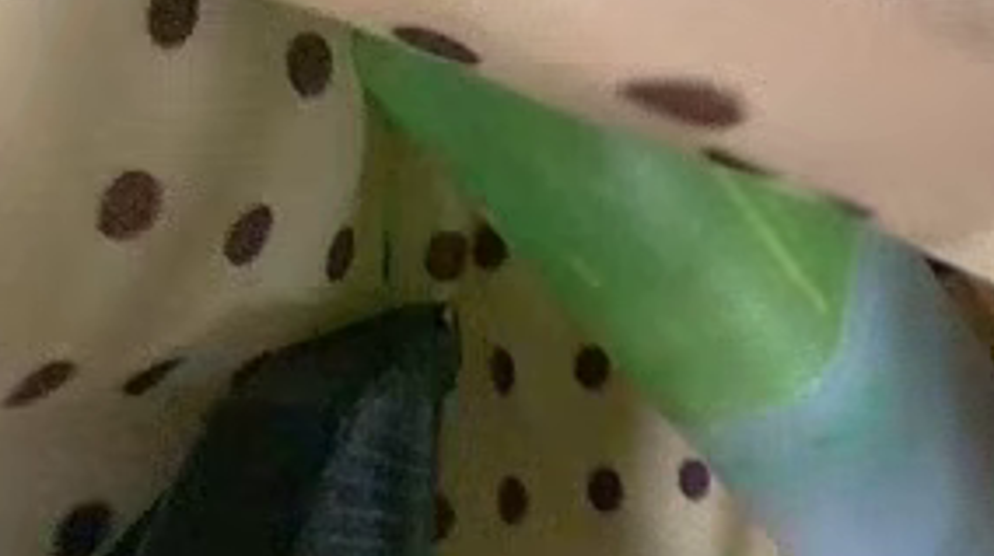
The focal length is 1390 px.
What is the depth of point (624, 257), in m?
0.09
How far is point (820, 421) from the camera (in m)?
0.09
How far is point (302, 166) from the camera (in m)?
0.09
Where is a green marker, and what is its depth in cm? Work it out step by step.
Position in the image: (817, 442)
Edge pixels: (757, 519), (971, 327)
Apparent size = √((971 - 757)² + (519 - 327)²) = 288 px
Real size ≈ 2.1 cm
Depth = focal length · real size / apparent size = 1390 · 2.1 / 288 = 10.1 cm
